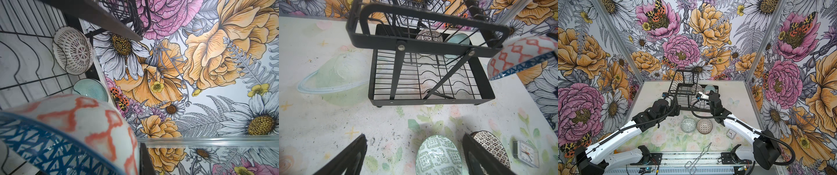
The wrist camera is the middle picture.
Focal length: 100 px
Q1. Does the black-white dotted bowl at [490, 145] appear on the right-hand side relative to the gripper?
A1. Yes

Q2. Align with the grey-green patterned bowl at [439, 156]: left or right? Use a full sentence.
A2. Relative to the end effector, the grey-green patterned bowl at [439, 156] falls on the right.

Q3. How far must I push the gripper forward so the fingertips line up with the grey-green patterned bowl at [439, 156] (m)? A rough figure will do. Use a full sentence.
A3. The forward offset of the grey-green patterned bowl at [439, 156] from the gripper's fingertips along the gripper's pointing direction is 0.11 m.

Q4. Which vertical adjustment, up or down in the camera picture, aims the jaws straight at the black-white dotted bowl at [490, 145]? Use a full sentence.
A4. Seen from the hand camera, aiming at the black-white dotted bowl at [490, 145] calls for a shift down.

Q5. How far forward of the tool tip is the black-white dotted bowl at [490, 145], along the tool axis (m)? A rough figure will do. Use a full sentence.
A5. Looking down the gripper's axis, the fingertips are behind the black-white dotted bowl at [490, 145] by 0.12 m.

